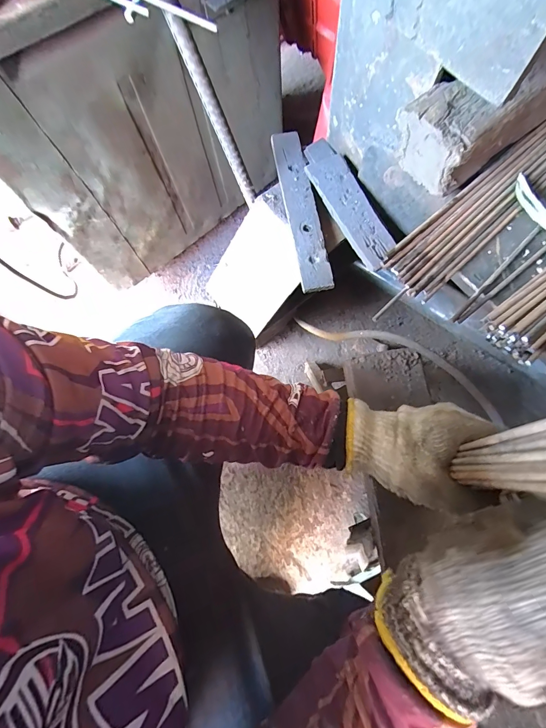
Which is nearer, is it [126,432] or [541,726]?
[126,432]

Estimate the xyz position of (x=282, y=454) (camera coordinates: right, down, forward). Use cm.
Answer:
(1.0, 7.9, 34.1)

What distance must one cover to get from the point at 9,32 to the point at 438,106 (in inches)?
17.28

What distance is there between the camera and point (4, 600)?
189 millimetres

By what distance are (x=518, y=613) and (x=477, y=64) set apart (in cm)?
33.8

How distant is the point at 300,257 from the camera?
53.5cm

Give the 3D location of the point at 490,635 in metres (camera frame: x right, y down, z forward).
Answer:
(0.097, 0.119, 0.173)

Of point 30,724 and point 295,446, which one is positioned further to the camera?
point 295,446

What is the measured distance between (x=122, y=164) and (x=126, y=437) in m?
0.438

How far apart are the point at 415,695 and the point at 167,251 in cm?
74.7

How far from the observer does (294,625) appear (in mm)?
406

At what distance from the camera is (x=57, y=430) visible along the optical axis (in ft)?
0.763

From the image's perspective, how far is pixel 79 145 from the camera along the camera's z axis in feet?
1.531

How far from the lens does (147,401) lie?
0.984 ft

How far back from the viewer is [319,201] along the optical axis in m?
0.561

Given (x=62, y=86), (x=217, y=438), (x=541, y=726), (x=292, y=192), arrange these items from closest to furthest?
(x=217, y=438) < (x=62, y=86) < (x=292, y=192) < (x=541, y=726)

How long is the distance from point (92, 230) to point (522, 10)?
0.601m

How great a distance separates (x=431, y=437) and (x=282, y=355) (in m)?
0.501

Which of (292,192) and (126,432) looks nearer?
(126,432)

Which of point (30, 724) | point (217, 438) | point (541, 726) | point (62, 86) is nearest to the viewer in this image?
point (30, 724)

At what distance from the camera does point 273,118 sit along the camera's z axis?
674mm

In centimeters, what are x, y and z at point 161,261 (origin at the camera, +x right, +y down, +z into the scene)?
(-24.0, -22.7, 77.1)

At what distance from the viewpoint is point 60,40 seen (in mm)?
365
